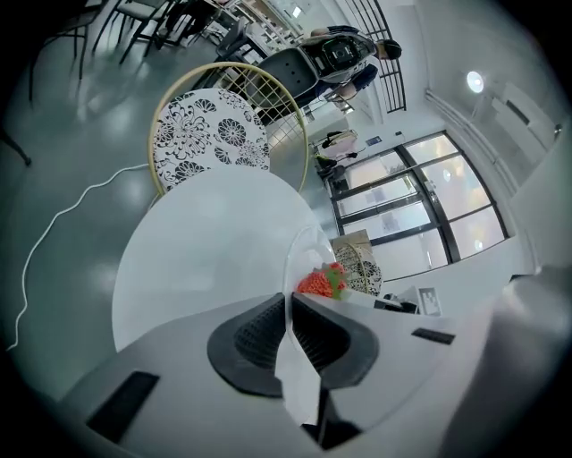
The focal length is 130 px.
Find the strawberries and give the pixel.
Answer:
(321,283)

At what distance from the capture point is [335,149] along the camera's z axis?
3574 mm

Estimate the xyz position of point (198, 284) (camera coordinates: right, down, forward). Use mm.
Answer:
(-77, 49, 101)

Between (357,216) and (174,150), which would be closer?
(174,150)

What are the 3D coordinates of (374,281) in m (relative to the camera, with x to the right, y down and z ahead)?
(0.392, 0.242, 0.524)

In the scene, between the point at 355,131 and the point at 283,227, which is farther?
the point at 355,131

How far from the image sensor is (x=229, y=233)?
0.145 m

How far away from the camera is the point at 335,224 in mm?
3673

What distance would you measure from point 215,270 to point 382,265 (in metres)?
3.638

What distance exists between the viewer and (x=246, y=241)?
163 millimetres

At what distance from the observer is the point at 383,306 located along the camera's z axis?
156 millimetres

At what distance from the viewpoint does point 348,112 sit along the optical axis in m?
3.830

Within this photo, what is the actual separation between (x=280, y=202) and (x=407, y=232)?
3.721 m

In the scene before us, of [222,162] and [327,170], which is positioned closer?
[222,162]

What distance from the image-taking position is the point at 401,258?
2.555m

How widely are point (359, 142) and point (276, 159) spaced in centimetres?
323.7

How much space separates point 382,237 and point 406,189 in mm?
1455

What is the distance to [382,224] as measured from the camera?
118.49 inches

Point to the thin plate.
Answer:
(302, 260)
